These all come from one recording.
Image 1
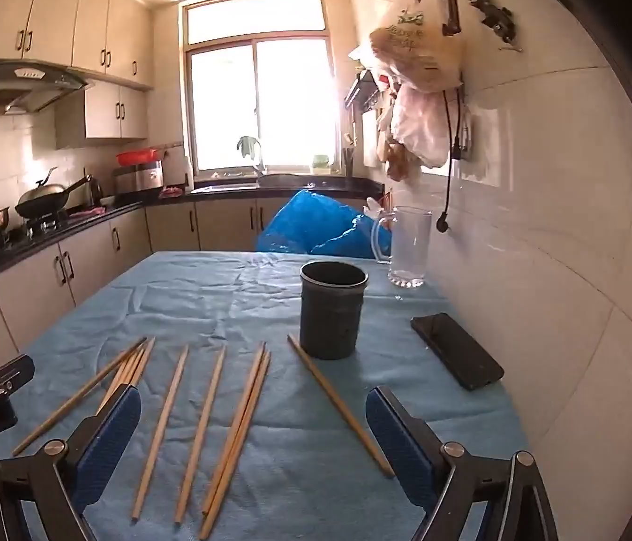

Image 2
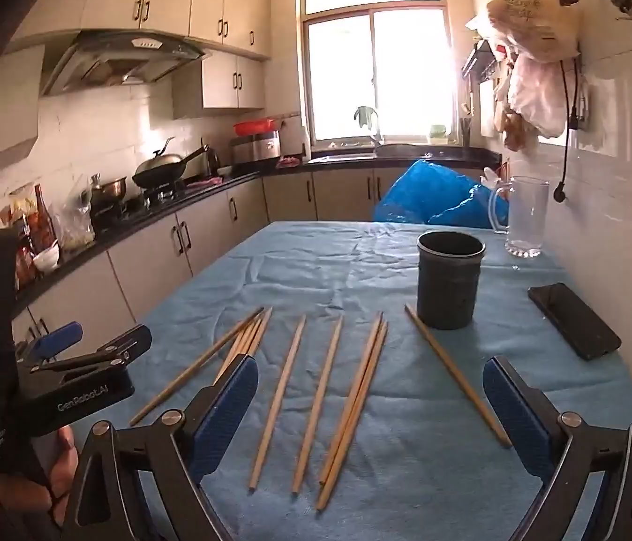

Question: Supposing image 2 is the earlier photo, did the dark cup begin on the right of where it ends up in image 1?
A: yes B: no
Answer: A

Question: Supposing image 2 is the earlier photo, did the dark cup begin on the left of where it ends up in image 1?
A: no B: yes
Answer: A

